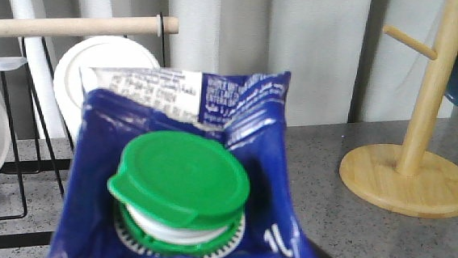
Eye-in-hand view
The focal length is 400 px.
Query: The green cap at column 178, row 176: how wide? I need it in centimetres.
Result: 3 cm
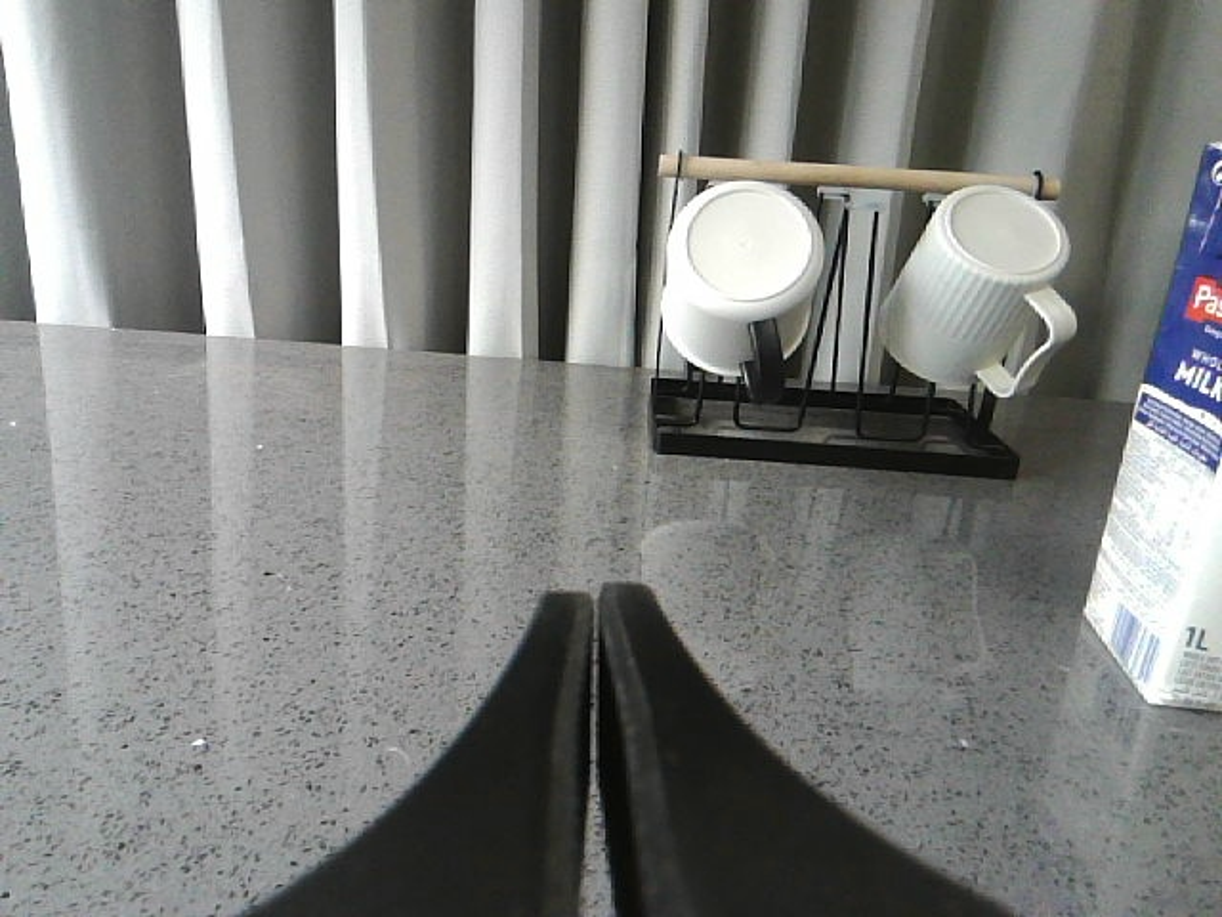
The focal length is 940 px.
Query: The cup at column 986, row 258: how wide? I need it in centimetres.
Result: 10 cm
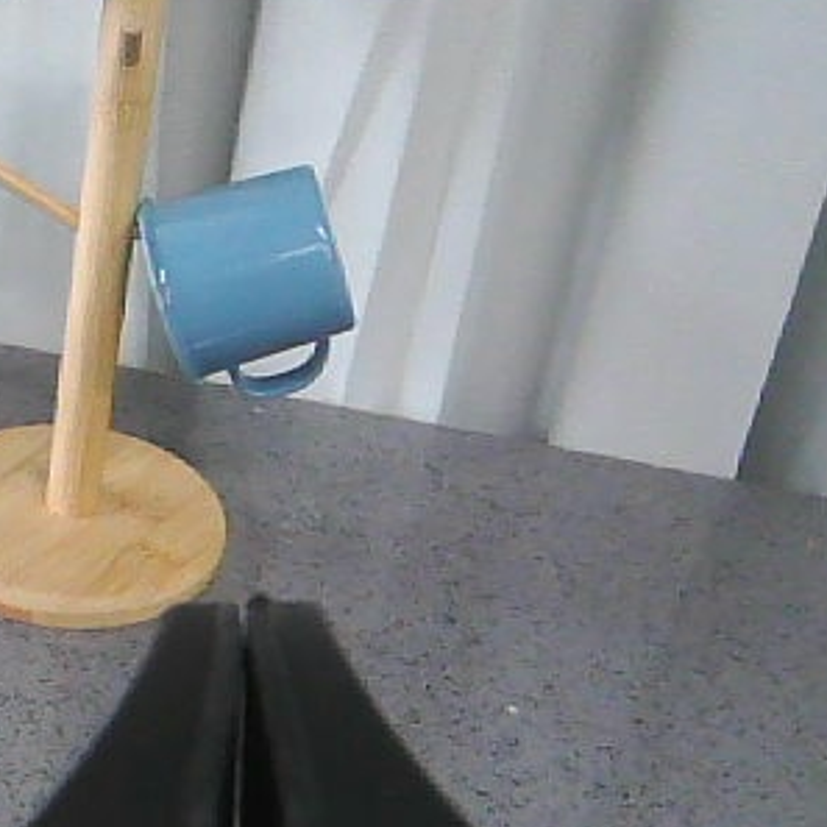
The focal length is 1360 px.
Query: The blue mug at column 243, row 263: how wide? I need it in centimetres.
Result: 7 cm
